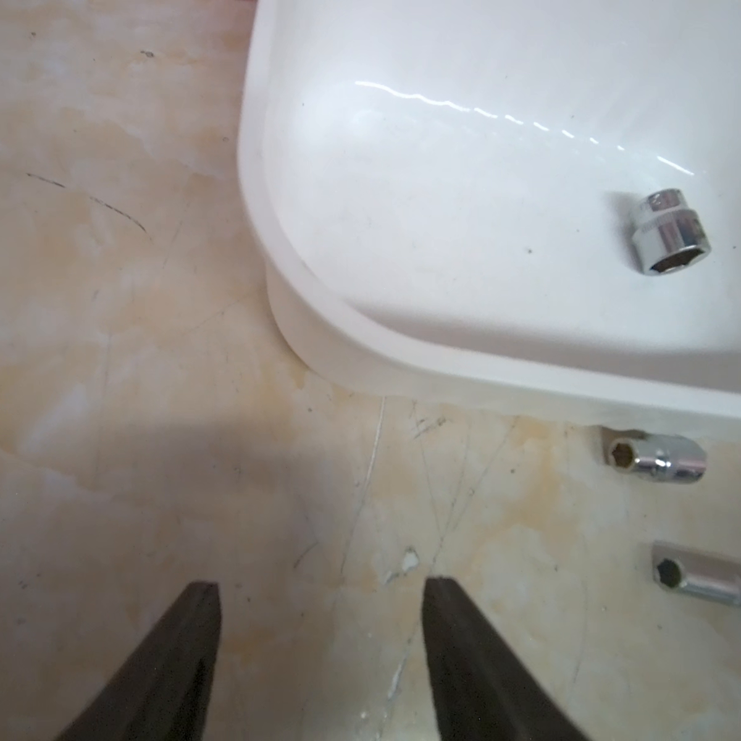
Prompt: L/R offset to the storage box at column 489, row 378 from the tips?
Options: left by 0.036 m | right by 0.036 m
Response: right by 0.036 m

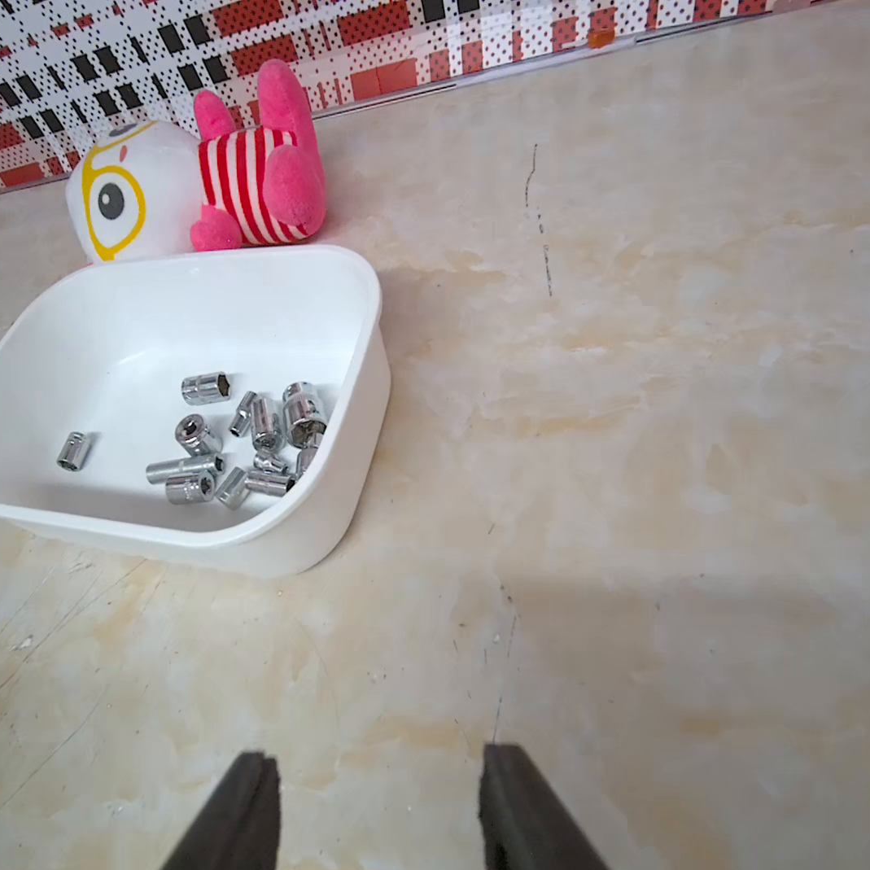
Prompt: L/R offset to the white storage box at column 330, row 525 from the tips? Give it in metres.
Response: Left by 0.020 m.

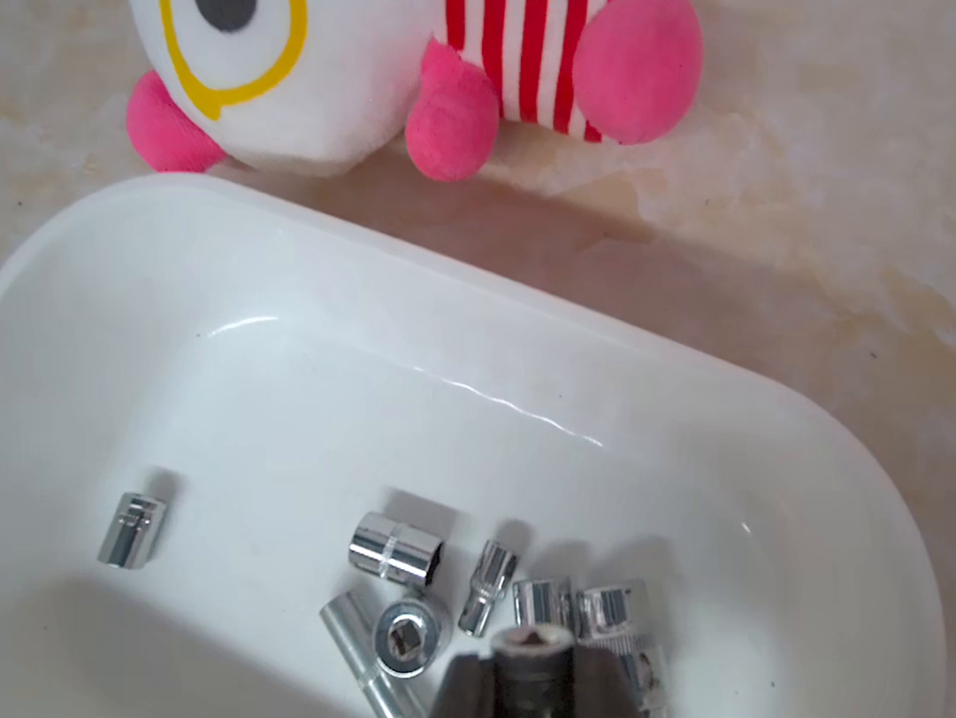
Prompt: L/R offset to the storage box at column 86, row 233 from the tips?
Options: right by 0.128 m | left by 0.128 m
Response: left by 0.128 m

